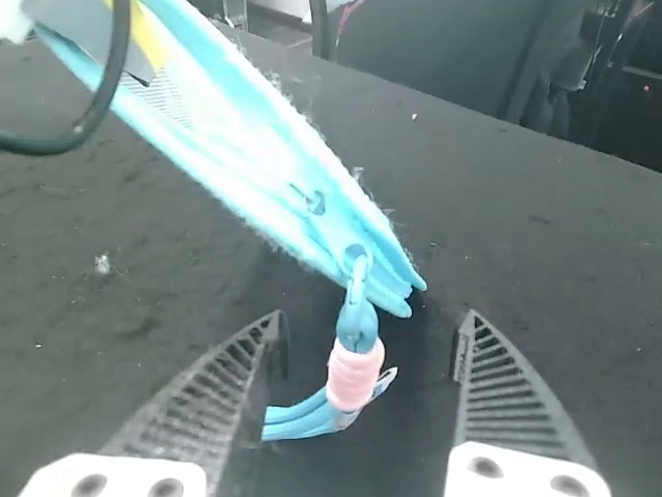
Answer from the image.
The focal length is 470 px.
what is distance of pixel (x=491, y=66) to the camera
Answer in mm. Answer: 671
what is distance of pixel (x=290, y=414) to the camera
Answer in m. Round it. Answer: 0.21
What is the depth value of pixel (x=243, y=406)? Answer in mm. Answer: 95
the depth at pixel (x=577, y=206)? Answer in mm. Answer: 349
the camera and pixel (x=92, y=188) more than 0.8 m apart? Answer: No.
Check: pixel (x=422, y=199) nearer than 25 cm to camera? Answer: No.
